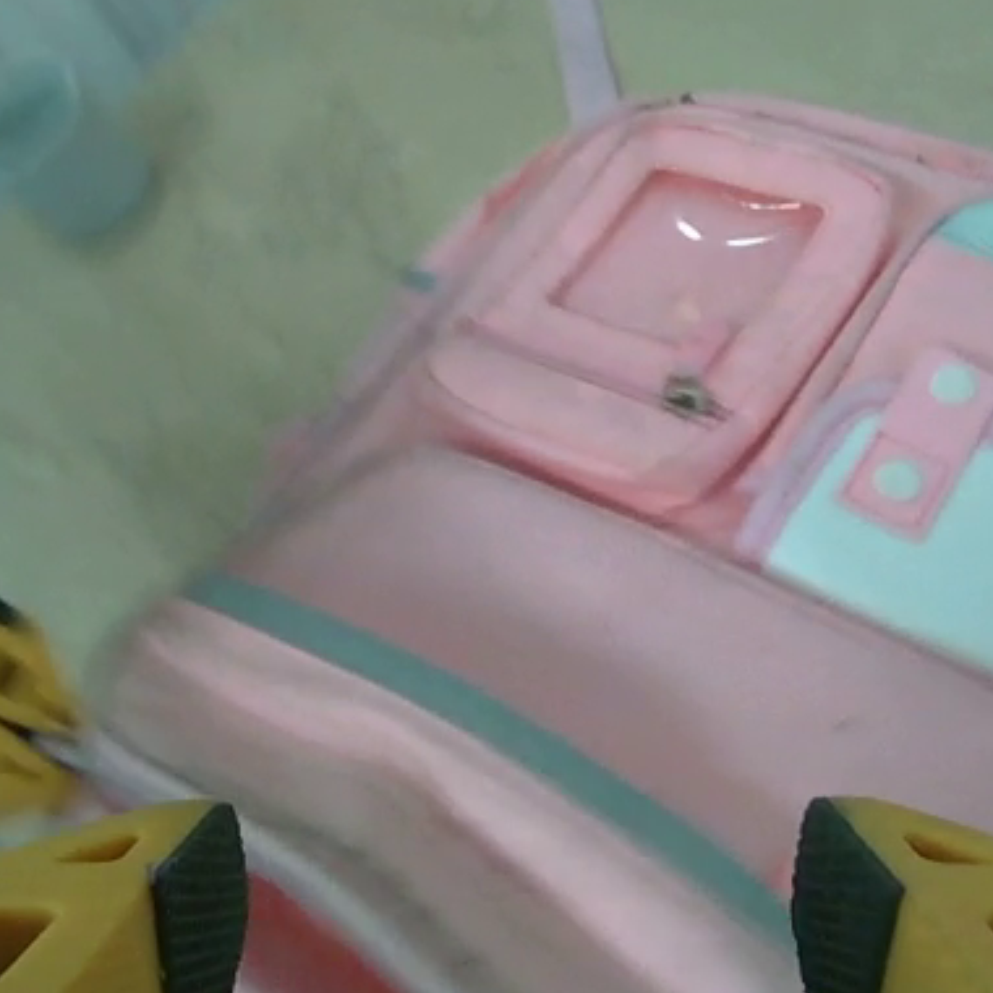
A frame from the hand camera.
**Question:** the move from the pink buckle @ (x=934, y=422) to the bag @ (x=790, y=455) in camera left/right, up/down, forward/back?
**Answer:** left by 4 cm, down by 1 cm, forward by 1 cm

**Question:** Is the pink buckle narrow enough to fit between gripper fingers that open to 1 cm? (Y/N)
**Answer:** N

